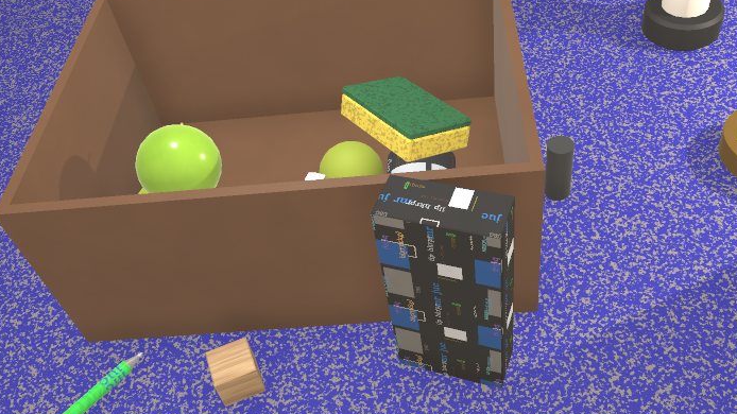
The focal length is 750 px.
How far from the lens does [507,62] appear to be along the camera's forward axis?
2.129 feet

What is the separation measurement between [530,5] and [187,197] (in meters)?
0.58

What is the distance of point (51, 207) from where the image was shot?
56.0 centimetres

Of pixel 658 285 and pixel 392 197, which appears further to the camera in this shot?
pixel 658 285

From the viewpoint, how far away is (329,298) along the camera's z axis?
633mm

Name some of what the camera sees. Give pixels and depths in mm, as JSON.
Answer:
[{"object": "cube", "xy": [235, 372], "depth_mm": 602}, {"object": "cylinder", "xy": [559, 168], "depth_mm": 693}, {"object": "sponge", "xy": [405, 118], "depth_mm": 621}]

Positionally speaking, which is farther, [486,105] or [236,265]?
[486,105]

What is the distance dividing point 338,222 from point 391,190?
0.07 metres

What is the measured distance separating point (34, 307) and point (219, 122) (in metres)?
0.28

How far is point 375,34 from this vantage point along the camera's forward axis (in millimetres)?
784

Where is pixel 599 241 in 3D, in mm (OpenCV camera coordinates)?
(212, 32, 684)

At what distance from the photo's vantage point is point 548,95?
83.3cm

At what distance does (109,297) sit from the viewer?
63.6 centimetres

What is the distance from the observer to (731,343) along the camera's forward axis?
1.953 feet

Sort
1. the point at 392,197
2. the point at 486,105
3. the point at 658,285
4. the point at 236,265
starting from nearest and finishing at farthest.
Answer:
1. the point at 392,197
2. the point at 236,265
3. the point at 658,285
4. the point at 486,105

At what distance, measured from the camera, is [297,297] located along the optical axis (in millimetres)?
632

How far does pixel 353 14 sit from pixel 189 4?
0.16 m

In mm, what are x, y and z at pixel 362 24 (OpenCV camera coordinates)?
(-6, -187, 776)
